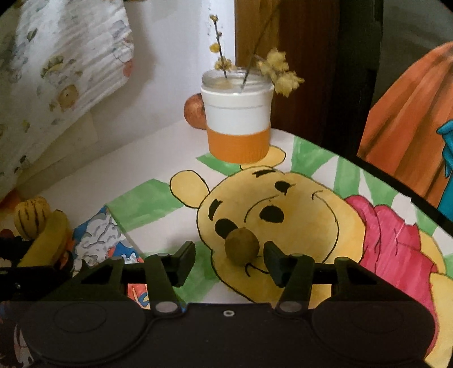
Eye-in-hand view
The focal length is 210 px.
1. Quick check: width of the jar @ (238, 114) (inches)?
about 2.9 in
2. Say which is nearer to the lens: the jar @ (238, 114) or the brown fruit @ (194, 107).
the jar
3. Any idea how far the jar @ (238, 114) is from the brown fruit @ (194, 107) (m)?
about 0.123 m
